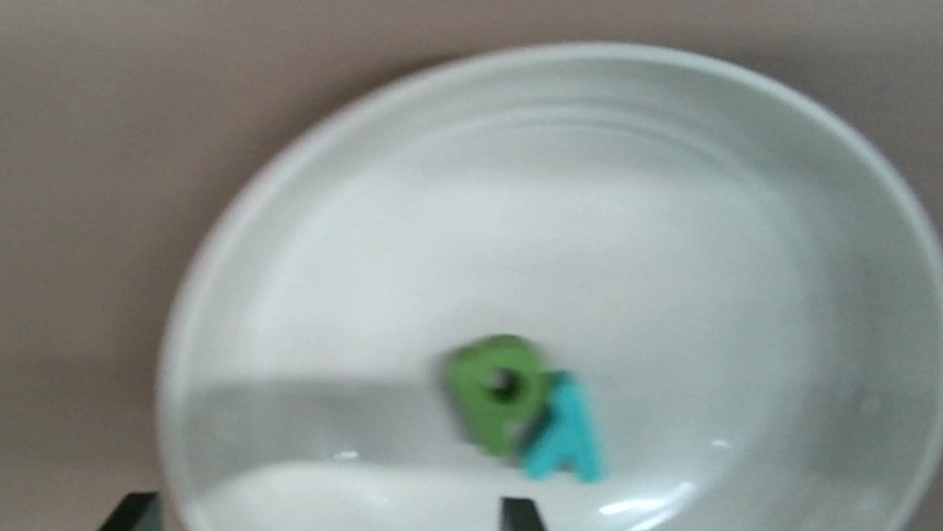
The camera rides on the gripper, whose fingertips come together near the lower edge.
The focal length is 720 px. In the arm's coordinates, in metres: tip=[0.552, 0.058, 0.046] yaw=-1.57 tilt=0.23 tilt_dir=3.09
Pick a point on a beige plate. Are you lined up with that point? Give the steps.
Beige plate: pixel (341, 280)
Where the gripper would land: (344, 421)
Gap right in the image ≈ 0.001 m
Gap up in the image ≈ 0.044 m
Image right, in the arm's axes = (cos(yaw), sin(yaw)) = (cos(-1.57), sin(-1.57)) = (0.001, -1.000)
Image up, in the arm's axes = (-sin(yaw), cos(yaw)) = (1.000, 0.001)
Move = gap right × image right + gap up × image up = 0.001 × (0.001, -1.000) + 0.044 × (1.000, 0.001) = (0.044, -0.001) m
Target = tip + move = (0.552, 0.058) + (0.044, -0.001) = (0.596, 0.057) m
Length of the move = √(0.044² + (-0.001)²) = 0.044 m
Lined up (within 0.02 m)? 0.044 ≥ 0.02, so no
